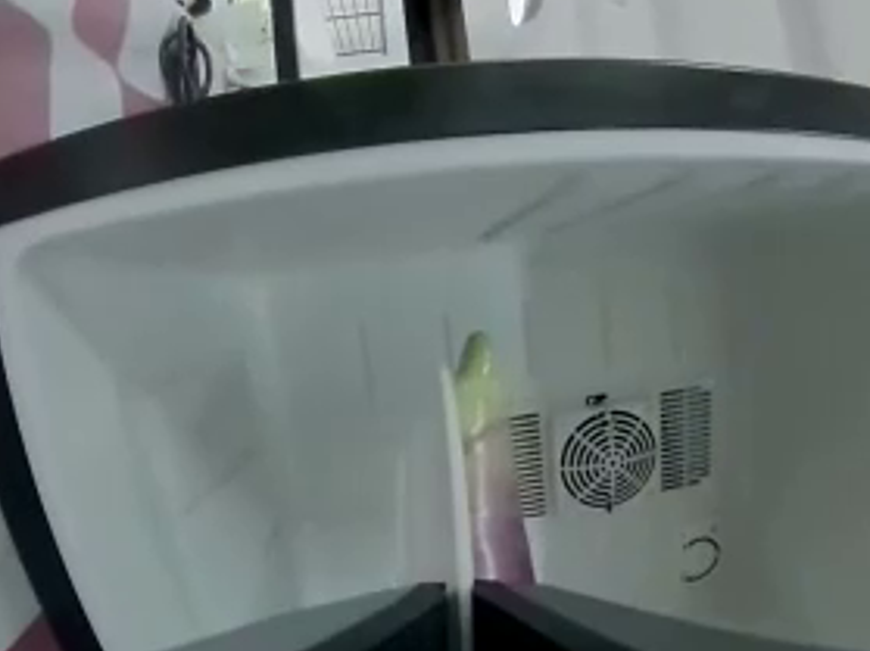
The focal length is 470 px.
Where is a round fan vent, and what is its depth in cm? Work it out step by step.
Position in the image: (609, 456)
Endpoints: (586, 502), (631, 412)
Apparent size = √((631 - 586)² + (502 - 412)²) = 101 px
Actual size ≈ 8.1 cm
Depth = focal length · actual size / apparent size = 470 · 8.1 / 101 = 37.7 cm
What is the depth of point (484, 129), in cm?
11.4
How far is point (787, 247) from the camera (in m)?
0.274
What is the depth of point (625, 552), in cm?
37.8
